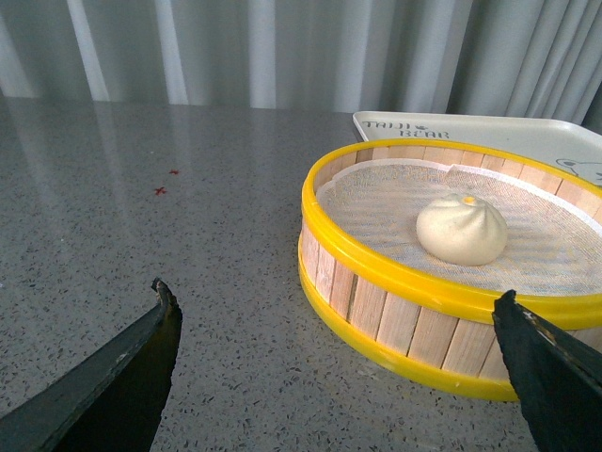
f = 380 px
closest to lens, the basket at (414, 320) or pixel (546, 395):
Pixel (546, 395).
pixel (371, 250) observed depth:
19.6 cm.
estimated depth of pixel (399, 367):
20.6 cm.
